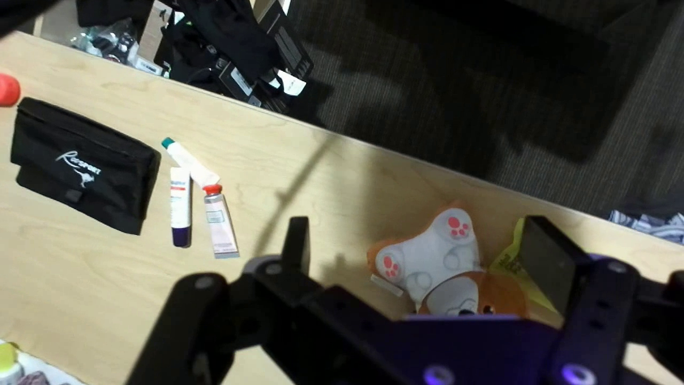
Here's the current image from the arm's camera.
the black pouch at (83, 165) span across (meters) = 0.10
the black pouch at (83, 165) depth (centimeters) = 43
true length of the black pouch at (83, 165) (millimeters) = 167
